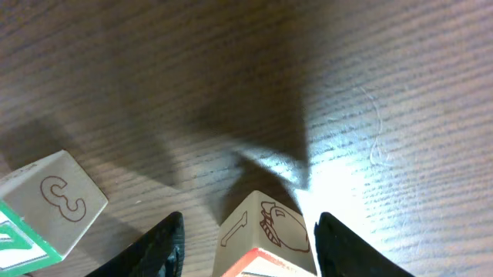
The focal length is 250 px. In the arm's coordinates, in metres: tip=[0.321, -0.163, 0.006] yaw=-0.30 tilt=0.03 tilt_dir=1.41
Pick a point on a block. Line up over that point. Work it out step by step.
Block: pixel (54, 201)
Going straight down, the gripper lands at: (245, 227)
Gap right in the image ≈ -0.069 m
Gap up in the image ≈ 0.012 m
Image right, in the arm's axes = (cos(yaw), sin(yaw)) = (cos(-0.30), sin(-0.30)) = (0.955, -0.296)
Image up, in the arm's axes = (-sin(yaw), cos(yaw)) = (0.296, 0.955)
Move = gap right × image right + gap up × image up = -0.069 × (0.955, -0.296) + 0.012 × (0.296, 0.955) = (-0.062, 0.032) m
Target = tip + move = (0.321, -0.163) + (-0.062, 0.032) = (0.259, -0.131) m
Length of the move = √((-0.062)² + 0.032²) = 0.070 m
Lined up to begin with (within 0.02 m)? 0.070 ≥ 0.02, so no
